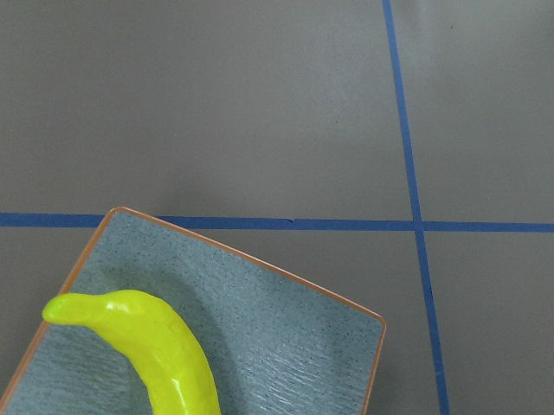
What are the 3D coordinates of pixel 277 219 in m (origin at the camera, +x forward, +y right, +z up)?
(0.357, 0.000, -0.009)

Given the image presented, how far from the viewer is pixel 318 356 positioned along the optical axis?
285 mm

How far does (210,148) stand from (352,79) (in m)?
0.174

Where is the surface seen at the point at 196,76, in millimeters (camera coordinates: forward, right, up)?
(366, -73, 121)

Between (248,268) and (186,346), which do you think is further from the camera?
(248,268)

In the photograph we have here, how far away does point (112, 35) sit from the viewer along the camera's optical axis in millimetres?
350

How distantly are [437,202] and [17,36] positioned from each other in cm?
41.1

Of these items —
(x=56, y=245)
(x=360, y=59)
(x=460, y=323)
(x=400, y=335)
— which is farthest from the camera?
(x=360, y=59)

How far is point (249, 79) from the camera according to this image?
38.2cm

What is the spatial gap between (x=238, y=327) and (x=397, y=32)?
376mm

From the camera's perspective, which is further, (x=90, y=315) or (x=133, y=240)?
(x=133, y=240)

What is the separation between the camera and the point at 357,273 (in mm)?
369

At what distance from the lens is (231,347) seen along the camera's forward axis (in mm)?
265

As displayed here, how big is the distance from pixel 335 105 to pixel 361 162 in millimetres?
64

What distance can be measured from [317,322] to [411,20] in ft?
1.236

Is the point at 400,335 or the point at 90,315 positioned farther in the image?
the point at 400,335

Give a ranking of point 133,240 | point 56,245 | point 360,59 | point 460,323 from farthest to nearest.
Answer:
point 360,59 → point 460,323 → point 56,245 → point 133,240

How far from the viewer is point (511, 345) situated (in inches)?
15.92

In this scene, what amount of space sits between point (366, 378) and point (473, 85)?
37.1cm

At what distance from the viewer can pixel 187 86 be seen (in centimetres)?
36.0

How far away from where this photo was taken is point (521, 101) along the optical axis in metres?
0.497

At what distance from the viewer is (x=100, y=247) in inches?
9.72

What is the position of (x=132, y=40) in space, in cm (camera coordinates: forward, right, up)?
(35.4, -12.8, 14.9)
